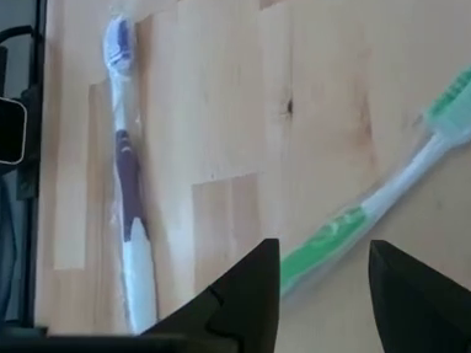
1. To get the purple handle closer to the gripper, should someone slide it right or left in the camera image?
Right.
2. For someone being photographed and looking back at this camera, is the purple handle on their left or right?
Right.
